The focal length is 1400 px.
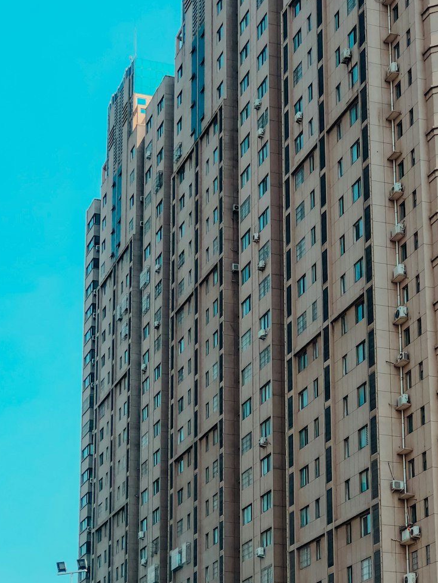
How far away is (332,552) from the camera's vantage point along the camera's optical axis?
238ft

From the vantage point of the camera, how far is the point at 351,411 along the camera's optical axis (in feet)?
238

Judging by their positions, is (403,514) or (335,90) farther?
(335,90)

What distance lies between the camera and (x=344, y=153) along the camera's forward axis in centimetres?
7792

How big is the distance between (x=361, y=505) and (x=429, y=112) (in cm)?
2001

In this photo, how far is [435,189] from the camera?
69009 mm

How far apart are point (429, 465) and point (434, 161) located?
49.9 ft

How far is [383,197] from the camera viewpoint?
2857 inches

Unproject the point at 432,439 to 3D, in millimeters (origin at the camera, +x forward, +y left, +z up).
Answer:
(65236, -9930, -6902)

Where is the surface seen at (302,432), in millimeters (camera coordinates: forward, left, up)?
(79285, -4743, -7983)

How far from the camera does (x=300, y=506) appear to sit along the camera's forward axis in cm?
7823

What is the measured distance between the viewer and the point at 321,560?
74456 millimetres

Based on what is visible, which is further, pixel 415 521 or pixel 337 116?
pixel 337 116

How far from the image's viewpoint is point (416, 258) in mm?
69279

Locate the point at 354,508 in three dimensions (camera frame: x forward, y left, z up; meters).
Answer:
(70.81, -6.86, -10.97)

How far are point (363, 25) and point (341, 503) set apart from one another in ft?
84.7

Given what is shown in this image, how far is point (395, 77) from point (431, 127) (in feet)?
16.9

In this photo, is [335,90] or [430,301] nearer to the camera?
[430,301]

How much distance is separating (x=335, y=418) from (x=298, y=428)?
18.3 ft

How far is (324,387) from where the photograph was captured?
252ft

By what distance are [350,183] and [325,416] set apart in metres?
12.7
